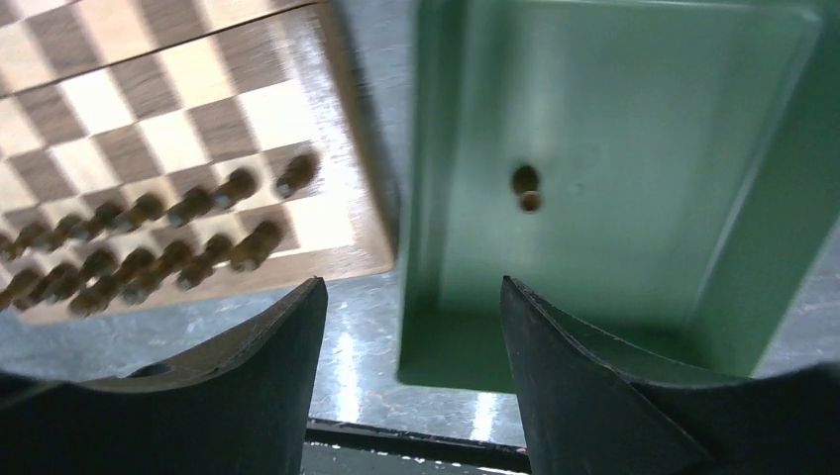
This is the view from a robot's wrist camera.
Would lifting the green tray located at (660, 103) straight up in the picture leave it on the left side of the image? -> no
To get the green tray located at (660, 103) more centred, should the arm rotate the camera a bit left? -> no
